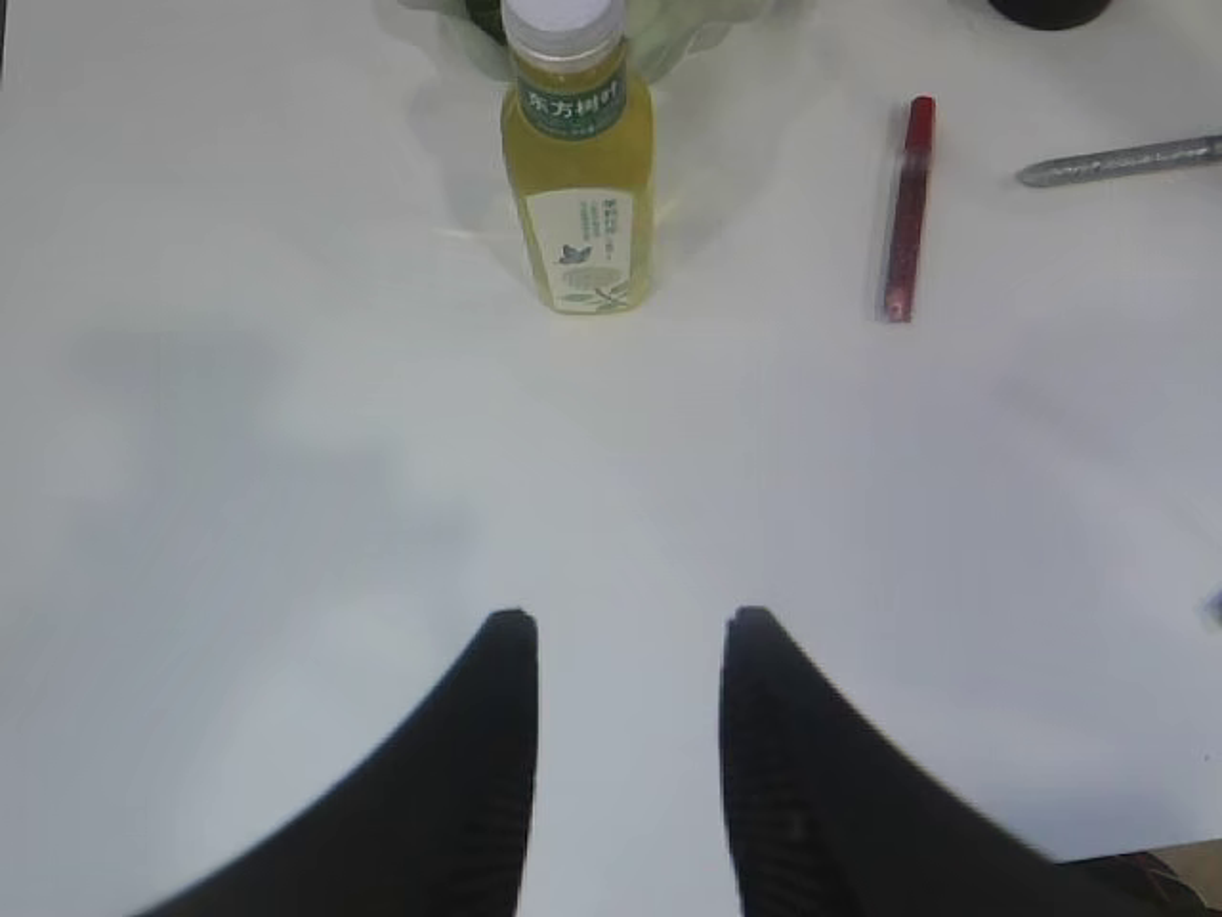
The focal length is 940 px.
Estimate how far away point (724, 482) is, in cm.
46.3
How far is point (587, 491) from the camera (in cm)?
46.4
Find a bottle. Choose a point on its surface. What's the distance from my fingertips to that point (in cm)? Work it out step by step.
Where the fingertips would meet: pixel (629, 675), depth ≈ 12.0 cm
Bottle: pixel (579, 113), depth ≈ 33.9 cm
Ahead = object depth - fingertip depth = 33.9 - 12.0 = 21.9 cm
Right of the fingertips ≈ -1.4 cm
Down from the fingertips ≈ -14.5 cm
Distance = √(ahead² + right² + down²) = √(21.9² + (-1.4)² + (-14.5)²) = 26.3 cm
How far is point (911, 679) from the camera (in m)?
0.434
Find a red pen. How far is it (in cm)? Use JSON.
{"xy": [919, 144], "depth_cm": 50.3}
